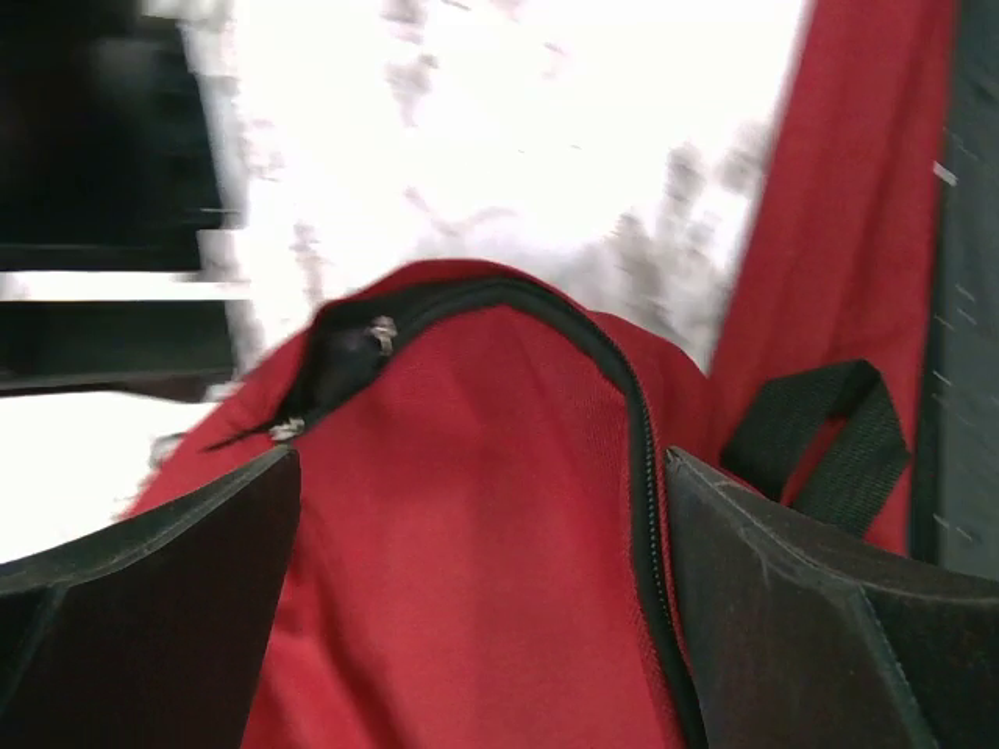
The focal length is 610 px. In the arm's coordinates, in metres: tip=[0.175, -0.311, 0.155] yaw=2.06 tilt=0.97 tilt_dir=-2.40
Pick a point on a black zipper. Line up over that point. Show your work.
Black zipper: at (391, 334)
Where the gripper would land: (598, 435)
Gap right in the picture ≈ -0.060 m
Gap up in the picture ≈ 0.041 m
Picture right, in the arm's axes = (cos(yaw), sin(yaw)) = (cos(2.06), sin(2.06)) = (-0.470, 0.883)
Picture up, in the arm's axes = (-sin(yaw), cos(yaw)) = (-0.883, -0.470)
Move = gap right × picture right + gap up × picture up = -0.060 × (-0.470, 0.883) + 0.041 × (-0.883, -0.470) = (-0.008, -0.072) m
Goal = tip + move = (0.175, -0.311) + (-0.008, -0.072) = (0.167, -0.383) m
Length of the move = √((-0.008)² + (-0.072)²) = 0.072 m
Lined up before the move (within 0.02 m)? 0.072 ≥ 0.02, so no
